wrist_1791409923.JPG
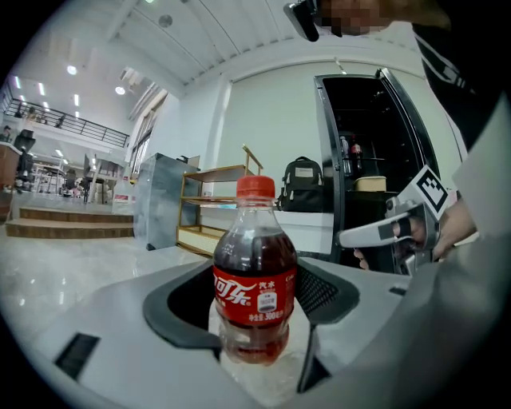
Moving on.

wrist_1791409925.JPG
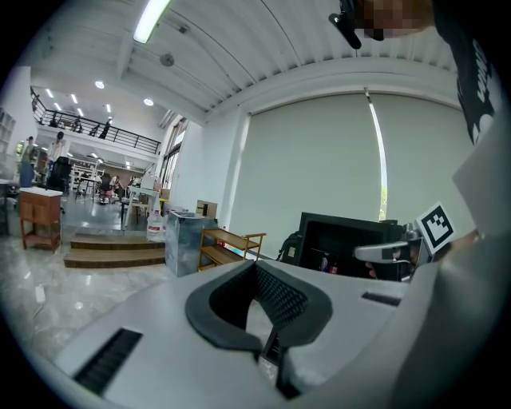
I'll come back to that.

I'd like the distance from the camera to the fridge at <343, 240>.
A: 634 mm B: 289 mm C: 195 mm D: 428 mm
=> A
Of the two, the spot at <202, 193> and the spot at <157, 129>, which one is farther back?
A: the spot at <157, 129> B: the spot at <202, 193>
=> A
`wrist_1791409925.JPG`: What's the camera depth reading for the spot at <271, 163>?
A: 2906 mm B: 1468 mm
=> B
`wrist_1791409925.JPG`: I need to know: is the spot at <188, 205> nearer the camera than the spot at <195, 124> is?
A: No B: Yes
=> B
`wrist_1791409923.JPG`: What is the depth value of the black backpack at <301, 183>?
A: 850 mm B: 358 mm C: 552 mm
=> A
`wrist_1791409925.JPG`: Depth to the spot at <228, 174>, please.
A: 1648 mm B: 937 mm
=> A
